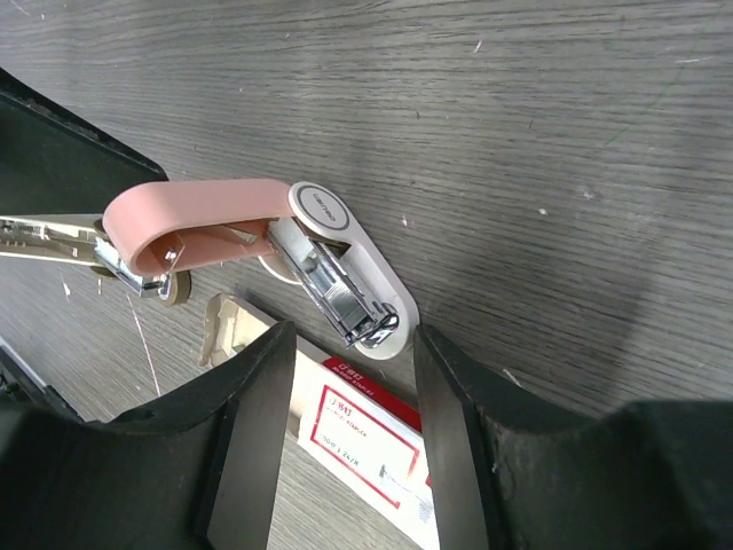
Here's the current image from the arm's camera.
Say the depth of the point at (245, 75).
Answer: approx. 188 mm
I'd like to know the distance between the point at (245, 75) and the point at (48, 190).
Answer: approx. 96 mm
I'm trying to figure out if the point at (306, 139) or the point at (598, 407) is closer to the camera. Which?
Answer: the point at (598, 407)
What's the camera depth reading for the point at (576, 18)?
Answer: approx. 113 mm
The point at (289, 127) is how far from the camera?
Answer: approx. 177 mm
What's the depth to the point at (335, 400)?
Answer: approx. 165 mm
